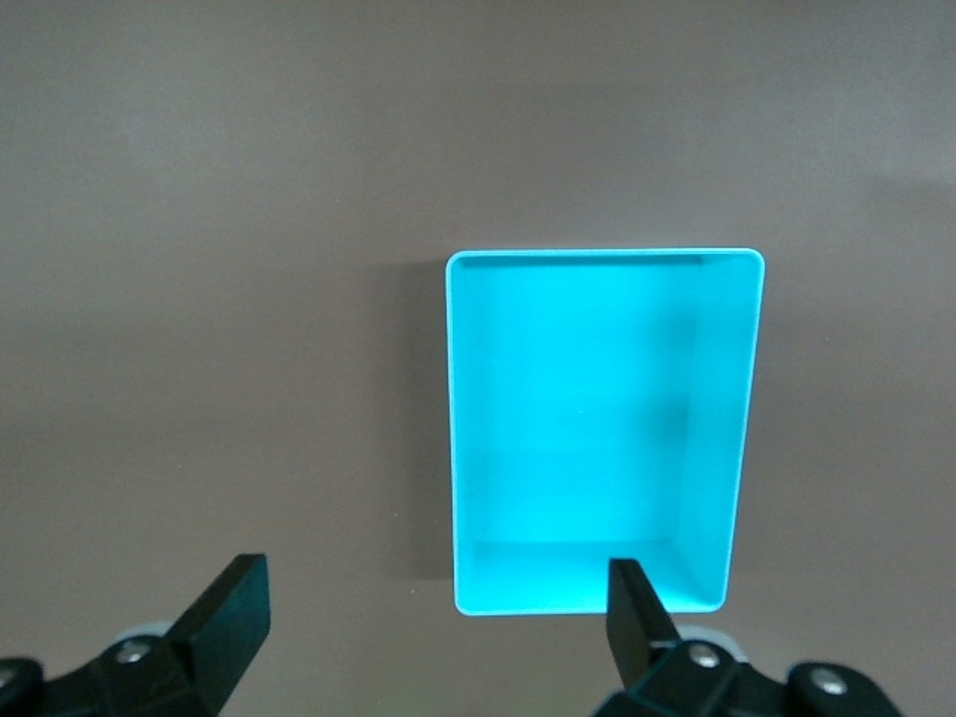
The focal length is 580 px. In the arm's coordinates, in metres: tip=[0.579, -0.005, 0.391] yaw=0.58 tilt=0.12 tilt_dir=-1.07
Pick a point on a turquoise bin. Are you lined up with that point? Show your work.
Turquoise bin: pixel (602, 362)
Where the gripper would land: (469, 327)
Gap right in the image ≈ 0.126 m
Gap up in the image ≈ -0.036 m
Image right, in the arm's axes = (cos(yaw), sin(yaw)) = (cos(0.58), sin(0.58)) = (0.836, 0.548)
Image up, in the arm's axes = (-sin(yaw), cos(yaw)) = (-0.548, 0.836)
Move = gap right × image right + gap up × image up = 0.126 × (0.836, 0.548) + (-0.036) × (-0.548, 0.836) = (0.125, 0.039) m
Goal = tip + move = (0.579, -0.005) + (0.125, 0.039) = (0.704, 0.034) m
Distance to move = √(0.125² + 0.039²) = 0.131 m
Lined up (within 0.02 m)? 0.131 ≥ 0.02, so no
